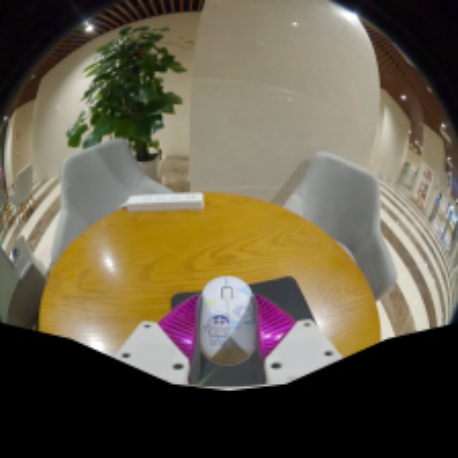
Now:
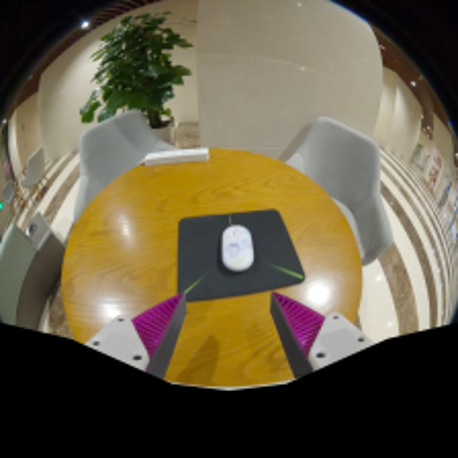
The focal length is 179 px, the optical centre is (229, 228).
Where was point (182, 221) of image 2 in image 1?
[176, 298]
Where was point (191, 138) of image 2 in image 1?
[178, 172]
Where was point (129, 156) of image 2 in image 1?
[113, 192]
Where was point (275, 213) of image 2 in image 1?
[291, 282]
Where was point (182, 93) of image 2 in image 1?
[173, 123]
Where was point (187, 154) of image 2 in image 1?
[177, 200]
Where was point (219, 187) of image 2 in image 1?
[220, 247]
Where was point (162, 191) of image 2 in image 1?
[148, 249]
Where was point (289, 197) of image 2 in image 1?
[303, 257]
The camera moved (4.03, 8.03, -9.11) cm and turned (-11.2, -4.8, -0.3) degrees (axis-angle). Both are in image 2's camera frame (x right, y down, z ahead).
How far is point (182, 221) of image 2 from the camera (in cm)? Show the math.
Same point in image 1: (176, 298)
Lens distortion: too large to triangulate
Estimated depth ≈ 41.1 cm
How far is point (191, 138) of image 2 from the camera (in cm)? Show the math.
Same point in image 1: (178, 172)
Lens distortion: too large to triangulate
Estimated depth ≈ 251.4 cm
